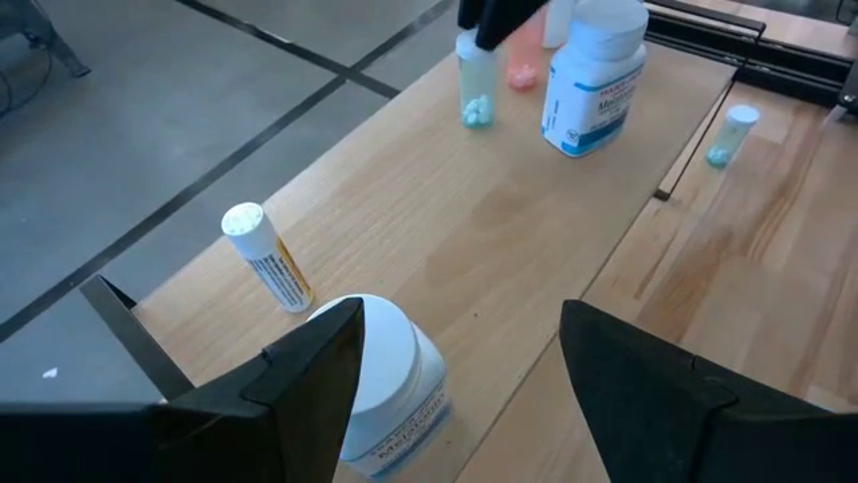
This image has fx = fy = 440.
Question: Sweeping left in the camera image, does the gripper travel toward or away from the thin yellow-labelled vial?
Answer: toward

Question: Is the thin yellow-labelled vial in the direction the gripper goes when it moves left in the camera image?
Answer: yes

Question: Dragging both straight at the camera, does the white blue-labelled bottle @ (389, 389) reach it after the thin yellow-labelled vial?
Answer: no

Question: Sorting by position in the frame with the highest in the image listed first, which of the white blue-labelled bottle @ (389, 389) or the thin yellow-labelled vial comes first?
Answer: the thin yellow-labelled vial

